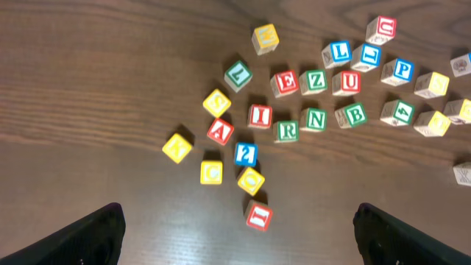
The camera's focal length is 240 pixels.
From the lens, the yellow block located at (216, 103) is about 33.8 centimeters away.
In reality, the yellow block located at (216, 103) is 3.1 centimeters wide.
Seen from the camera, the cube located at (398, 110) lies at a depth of 36.3 centimeters.
